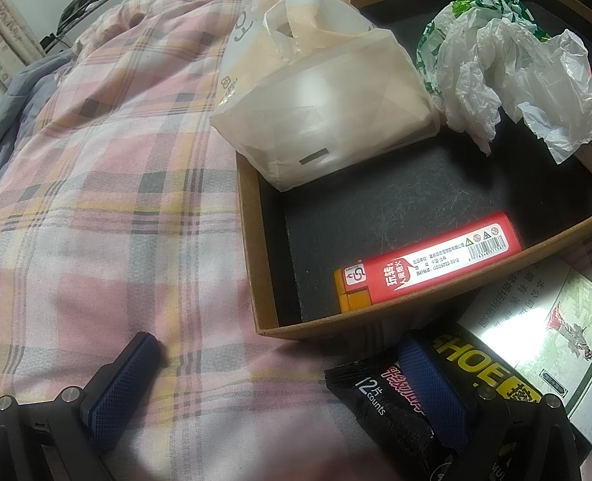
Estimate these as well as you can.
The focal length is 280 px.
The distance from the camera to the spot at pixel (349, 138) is 0.106 metres.
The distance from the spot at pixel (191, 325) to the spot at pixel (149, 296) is 0.023 metres.
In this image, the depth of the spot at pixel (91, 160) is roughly 0.130 metres.
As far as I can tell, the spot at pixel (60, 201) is 0.120 metres from the camera.
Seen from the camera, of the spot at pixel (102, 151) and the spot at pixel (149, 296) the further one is the spot at pixel (102, 151).
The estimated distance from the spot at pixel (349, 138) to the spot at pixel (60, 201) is 0.157 metres.
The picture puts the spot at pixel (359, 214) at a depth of 0.114 metres.
